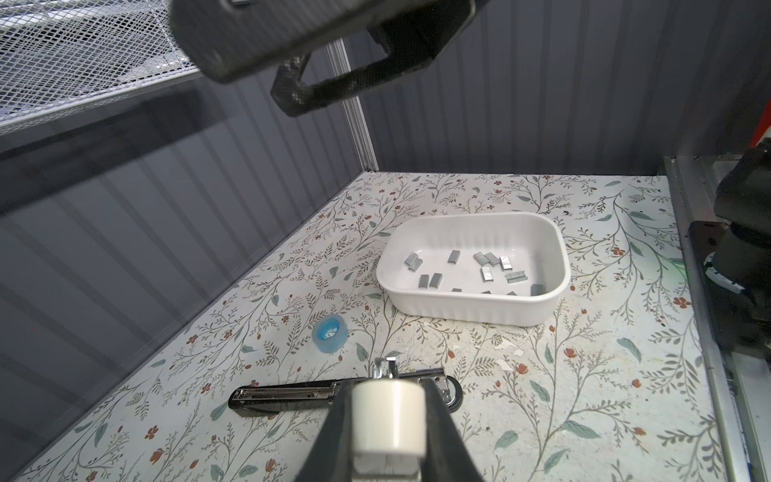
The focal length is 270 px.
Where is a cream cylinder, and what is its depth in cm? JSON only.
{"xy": [389, 402], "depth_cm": 7.1}
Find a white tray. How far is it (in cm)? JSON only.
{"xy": [523, 236], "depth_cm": 42.6}
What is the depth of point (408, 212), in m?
0.621
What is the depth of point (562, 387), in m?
0.284
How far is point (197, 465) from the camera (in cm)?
32.3
